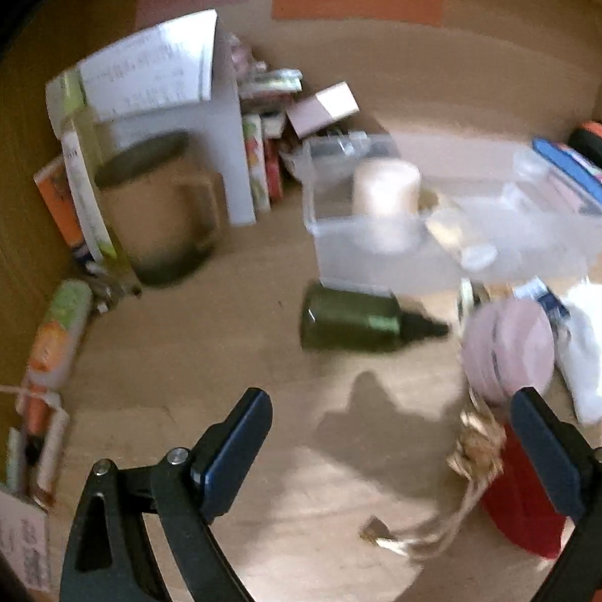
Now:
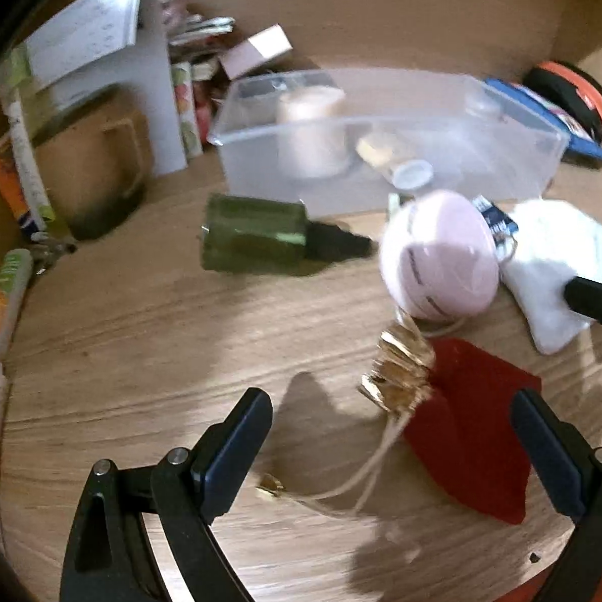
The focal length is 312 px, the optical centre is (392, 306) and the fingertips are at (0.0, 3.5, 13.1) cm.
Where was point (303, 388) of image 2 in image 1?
[393, 457]
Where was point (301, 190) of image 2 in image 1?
[378, 265]
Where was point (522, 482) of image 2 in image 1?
[560, 527]
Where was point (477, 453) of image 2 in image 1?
[530, 509]
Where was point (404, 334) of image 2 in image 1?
[481, 418]
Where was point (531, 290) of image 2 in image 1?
[578, 374]
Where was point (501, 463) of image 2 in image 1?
[547, 515]
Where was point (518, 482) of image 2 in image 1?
[558, 527]
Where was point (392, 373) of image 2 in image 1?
[476, 453]
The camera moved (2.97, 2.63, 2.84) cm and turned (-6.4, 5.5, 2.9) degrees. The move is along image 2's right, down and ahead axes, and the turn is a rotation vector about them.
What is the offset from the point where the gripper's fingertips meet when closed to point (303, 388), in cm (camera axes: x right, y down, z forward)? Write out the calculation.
Same point in image 1: (393, 457)
Lens distortion: too large to triangulate
Estimated depth ~ 13.5 cm
Right of the camera ~ -4.0 cm
Down from the camera ~ 3.7 cm
From the fingertips = (right, down, depth) - fingertips = (-4.0, 3.7, 13.5) - (0.0, 3.5, 13.1) = (-4.0, 0.2, 0.4) cm
Would the fingertips close on that exact spot? maybe
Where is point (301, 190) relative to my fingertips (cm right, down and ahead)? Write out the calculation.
Same point in image 1: (378, 265)
Lens distortion: too large to triangulate
Estimated depth ~ 17.8 cm
Right of the camera ~ -5.6 cm
Down from the camera ~ -7.2 cm
From the fingertips = (right, down, depth) - fingertips = (-5.6, -7.2, 17.8) - (0.0, 3.5, 13.1) = (-5.6, -10.7, 4.7) cm
Would the fingertips close on that exact spot? no
